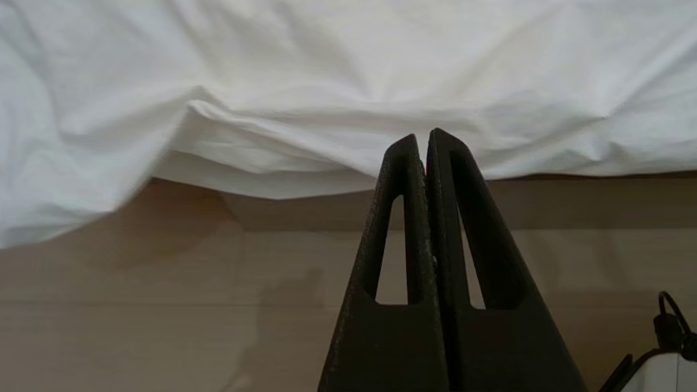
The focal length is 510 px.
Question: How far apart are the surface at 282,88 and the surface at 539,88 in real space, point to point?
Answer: They're about 17.4 cm apart.

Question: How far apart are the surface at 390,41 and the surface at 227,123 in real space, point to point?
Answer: They're about 13.0 cm apart.

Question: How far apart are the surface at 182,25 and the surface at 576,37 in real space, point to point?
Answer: They're about 27.9 cm apart.

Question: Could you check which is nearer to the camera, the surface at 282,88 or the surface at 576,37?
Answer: The surface at 576,37 is closer to the camera.

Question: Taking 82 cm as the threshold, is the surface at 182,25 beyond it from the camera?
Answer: No

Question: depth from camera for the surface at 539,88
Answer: Close to 29.2 cm.

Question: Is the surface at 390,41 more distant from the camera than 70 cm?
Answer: No

